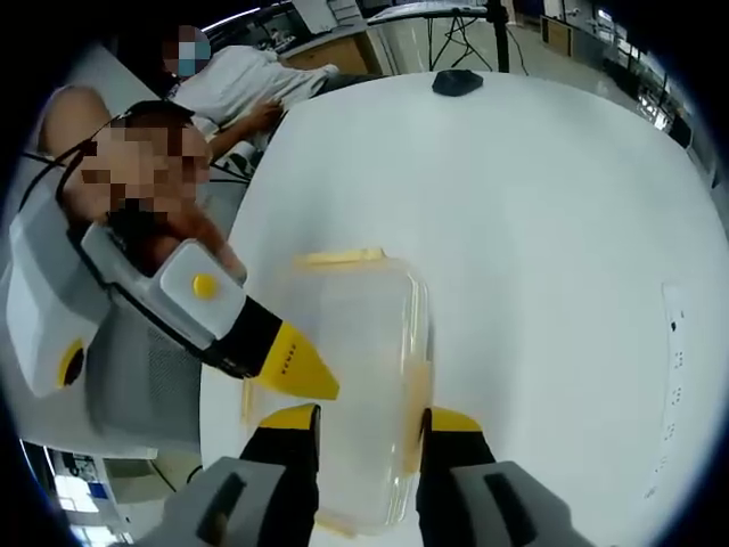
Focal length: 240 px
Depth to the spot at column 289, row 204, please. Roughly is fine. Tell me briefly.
11 in from the camera.
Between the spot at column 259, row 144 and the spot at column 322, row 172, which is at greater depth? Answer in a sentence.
The spot at column 259, row 144 is deeper.
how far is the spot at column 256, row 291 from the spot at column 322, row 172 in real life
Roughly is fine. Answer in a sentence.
My estimate is 7 in.
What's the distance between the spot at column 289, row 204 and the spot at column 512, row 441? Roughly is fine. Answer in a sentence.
I get 14 in.
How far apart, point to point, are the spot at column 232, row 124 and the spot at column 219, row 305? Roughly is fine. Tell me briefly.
34 in or so.
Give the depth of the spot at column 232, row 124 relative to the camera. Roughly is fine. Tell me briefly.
About 23 in.
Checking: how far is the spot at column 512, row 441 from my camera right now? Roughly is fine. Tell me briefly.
About 5 in.
